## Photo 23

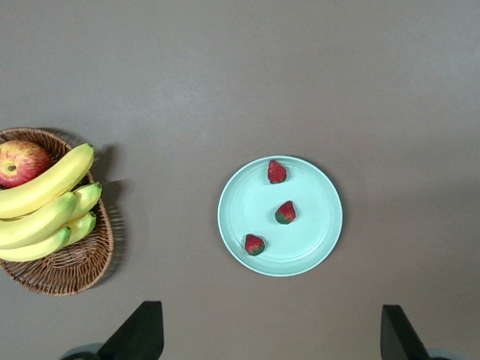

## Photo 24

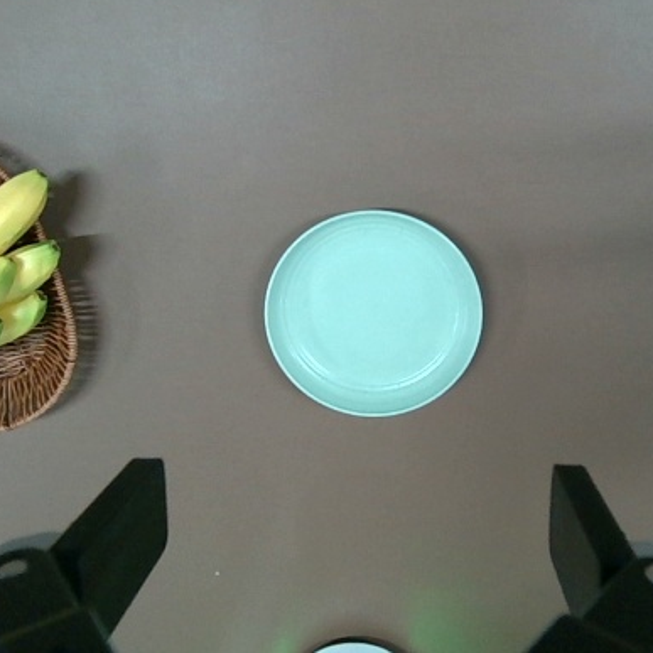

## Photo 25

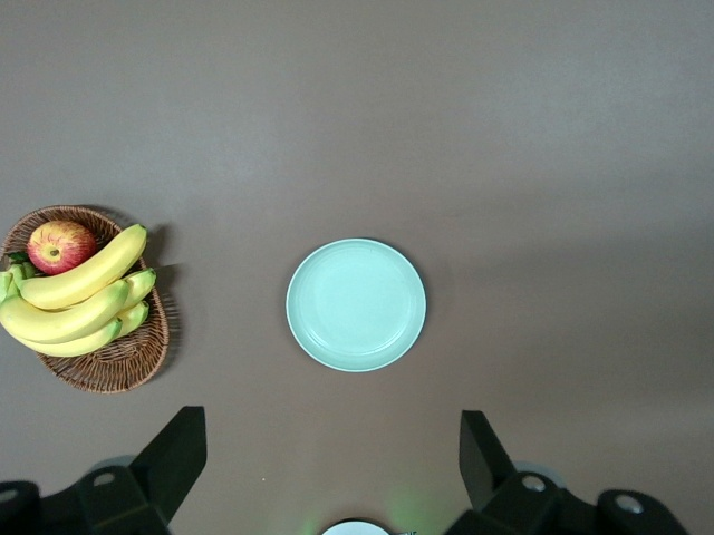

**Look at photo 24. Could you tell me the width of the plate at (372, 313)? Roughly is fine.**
approx. 8in

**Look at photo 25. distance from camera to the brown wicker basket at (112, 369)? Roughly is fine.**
approx. 25in

